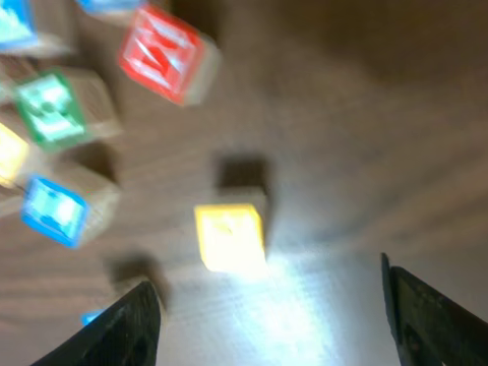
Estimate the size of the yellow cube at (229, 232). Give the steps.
True size ≈ 3.4 cm
Edge pixels: (227, 204), (233, 272)
Apparent size = √((233 - 227)² + (272 - 204)²) = 68 px
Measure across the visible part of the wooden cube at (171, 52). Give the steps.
True size ≈ 3.2 cm
Edge pixels: (151, 89), (187, 25)
Apparent size = √((187 - 151)² + (89 - 25)²) = 73 px
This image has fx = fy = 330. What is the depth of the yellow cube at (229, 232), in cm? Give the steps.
Depth = focal length · true size / apparent size = 330 · 3.4 / 68 = 16.5 cm
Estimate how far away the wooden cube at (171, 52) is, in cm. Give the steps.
Depth = focal length · true size / apparent size = 330 · 3.2 / 73 = 14.5 cm
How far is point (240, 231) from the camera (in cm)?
15.9
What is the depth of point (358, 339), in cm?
19.8
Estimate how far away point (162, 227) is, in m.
0.198
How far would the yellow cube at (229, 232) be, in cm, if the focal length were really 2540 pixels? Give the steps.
Depth = focal length · true size / apparent size = 2540 · 3.4 / 68 = 127.0 cm
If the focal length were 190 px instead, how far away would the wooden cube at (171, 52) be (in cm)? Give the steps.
Depth = focal length · true size / apparent size = 190 · 3.2 / 73 = 8.3 cm
